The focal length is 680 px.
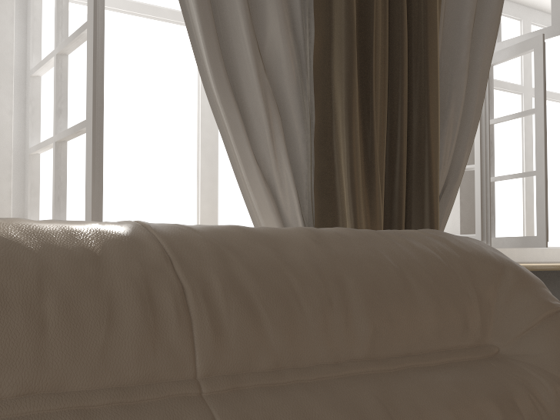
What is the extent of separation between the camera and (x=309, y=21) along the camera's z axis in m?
2.09

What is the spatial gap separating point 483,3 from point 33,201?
5.79 feet

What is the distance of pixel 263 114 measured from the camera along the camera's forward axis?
192 cm

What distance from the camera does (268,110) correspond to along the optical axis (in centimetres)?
194

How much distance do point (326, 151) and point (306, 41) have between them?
13.8 inches

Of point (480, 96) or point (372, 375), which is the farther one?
point (480, 96)

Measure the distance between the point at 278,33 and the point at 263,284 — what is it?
112cm

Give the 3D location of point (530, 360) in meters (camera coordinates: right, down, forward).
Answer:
(0.46, 0.28, 1.27)

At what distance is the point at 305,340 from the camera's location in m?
1.03

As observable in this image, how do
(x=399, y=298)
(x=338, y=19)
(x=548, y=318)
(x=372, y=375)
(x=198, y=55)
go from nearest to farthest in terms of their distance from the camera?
(x=372, y=375)
(x=399, y=298)
(x=548, y=318)
(x=198, y=55)
(x=338, y=19)

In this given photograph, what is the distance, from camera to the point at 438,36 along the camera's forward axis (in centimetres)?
222

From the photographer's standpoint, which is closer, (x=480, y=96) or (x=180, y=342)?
(x=180, y=342)

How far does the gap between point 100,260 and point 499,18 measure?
2120 millimetres

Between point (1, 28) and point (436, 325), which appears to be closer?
point (436, 325)

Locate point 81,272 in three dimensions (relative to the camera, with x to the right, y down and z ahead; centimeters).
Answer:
(-26, 8, 90)

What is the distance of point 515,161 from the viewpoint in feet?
13.1

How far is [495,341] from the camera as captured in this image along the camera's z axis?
4.24 feet

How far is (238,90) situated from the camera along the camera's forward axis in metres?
1.95

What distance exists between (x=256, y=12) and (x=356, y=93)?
14.7 inches

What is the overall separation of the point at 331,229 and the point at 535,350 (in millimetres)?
441

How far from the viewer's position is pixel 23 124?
2.37m

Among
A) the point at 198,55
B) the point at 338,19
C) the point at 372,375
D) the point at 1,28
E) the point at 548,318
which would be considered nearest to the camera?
the point at 372,375

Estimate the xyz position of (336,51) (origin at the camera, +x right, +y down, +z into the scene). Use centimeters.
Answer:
(16, -46, 199)
